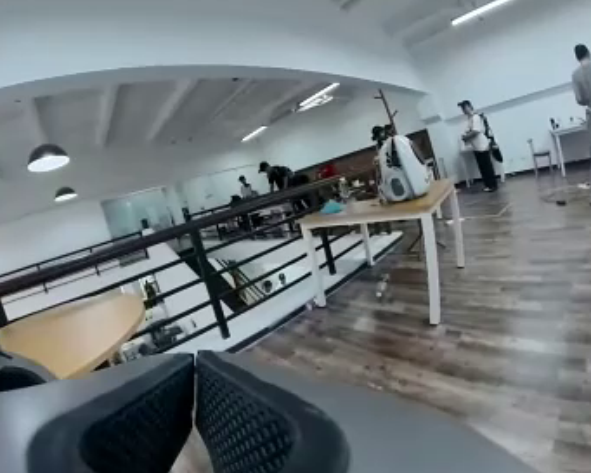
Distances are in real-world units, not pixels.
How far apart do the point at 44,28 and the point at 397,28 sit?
5.665 m

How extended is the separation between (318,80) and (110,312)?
3.248 m

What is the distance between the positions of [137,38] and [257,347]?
242.1 centimetres

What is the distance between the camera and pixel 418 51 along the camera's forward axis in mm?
5227

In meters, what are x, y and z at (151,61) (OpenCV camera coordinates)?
(-0.926, -1.265, 1.430)

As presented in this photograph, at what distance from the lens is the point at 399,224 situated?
4.277m

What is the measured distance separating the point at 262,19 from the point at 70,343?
3.060 meters

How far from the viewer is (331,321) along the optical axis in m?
2.026

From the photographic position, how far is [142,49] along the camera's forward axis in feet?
4.520

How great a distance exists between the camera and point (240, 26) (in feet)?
6.573

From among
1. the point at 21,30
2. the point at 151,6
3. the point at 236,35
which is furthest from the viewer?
the point at 236,35

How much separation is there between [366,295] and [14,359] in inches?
93.50

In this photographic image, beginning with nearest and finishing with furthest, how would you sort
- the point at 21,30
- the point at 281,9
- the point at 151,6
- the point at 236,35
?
the point at 21,30
the point at 151,6
the point at 236,35
the point at 281,9

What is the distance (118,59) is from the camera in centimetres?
126.0

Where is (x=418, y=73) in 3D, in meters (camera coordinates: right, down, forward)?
(2.893, -3.388, 5.328)

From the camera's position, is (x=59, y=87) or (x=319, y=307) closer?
(x=59, y=87)

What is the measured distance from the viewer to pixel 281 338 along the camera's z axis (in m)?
1.900

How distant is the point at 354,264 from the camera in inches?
114.75

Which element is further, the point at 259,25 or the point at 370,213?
the point at 259,25

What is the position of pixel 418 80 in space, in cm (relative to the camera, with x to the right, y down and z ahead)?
(279.0, -314.7, 521.5)

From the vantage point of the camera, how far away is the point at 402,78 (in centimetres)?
455.1

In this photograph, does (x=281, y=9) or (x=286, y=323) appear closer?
(x=286, y=323)

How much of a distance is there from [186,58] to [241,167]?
5.168m
